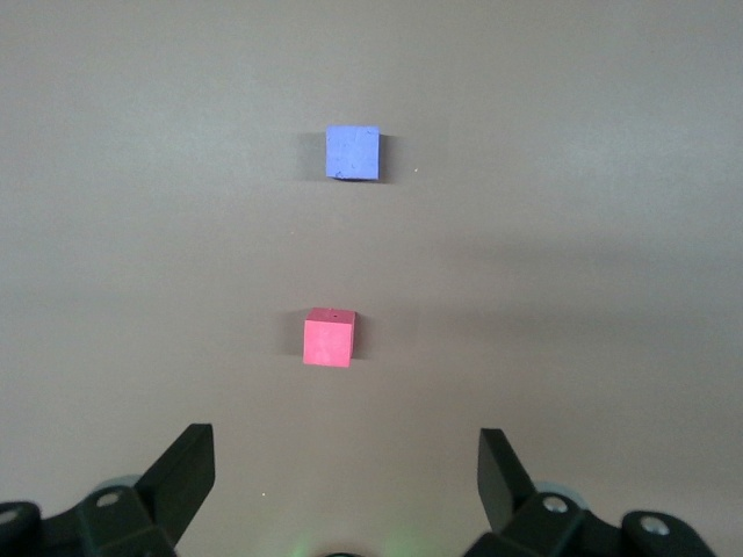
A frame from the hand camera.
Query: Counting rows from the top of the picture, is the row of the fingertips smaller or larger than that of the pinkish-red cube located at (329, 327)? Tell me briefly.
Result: The row number is larger for the fingertips.
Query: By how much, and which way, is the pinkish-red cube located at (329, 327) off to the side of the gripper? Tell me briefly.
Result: 4.9 cm to the left, more or less.
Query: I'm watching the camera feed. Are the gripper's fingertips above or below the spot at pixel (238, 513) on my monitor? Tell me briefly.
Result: In the picture, the gripper's fingertips are above the spot at pixel (238, 513).
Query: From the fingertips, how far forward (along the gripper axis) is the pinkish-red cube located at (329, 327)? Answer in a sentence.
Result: It's 40.7 cm.
